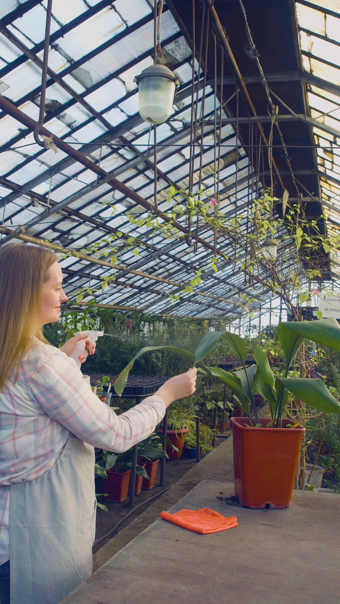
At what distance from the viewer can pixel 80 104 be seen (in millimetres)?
5906

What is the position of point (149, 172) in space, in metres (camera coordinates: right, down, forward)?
(-0.38, -2.40, 8.41)

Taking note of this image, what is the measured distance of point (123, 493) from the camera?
10.7 ft

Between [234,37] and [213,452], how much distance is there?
4.16m

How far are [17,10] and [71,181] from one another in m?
3.24

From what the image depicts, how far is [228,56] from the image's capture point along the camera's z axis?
426 centimetres

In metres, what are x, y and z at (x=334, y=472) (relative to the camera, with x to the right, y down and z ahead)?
(1.13, 1.17, 3.12)

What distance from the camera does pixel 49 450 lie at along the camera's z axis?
90 centimetres

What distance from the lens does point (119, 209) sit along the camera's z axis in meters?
9.31

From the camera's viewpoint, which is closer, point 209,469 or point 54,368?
point 54,368

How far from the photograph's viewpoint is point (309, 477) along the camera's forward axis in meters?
2.55

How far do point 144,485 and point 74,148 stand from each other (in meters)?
4.95

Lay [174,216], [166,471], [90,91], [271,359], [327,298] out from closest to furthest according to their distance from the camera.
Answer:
[174,216]
[166,471]
[327,298]
[90,91]
[271,359]

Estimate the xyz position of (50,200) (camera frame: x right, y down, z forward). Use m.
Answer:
(-2.07, -1.76, 7.85)

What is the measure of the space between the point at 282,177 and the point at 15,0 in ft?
18.0

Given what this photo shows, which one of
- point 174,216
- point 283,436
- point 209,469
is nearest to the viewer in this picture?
point 283,436

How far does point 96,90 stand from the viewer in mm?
5844

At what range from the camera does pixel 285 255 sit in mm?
3307

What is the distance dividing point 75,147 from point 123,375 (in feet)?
20.5

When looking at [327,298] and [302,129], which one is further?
[302,129]

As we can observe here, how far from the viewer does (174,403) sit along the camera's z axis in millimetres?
4285

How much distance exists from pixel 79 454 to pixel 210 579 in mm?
349

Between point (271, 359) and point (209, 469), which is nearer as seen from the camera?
point (209, 469)
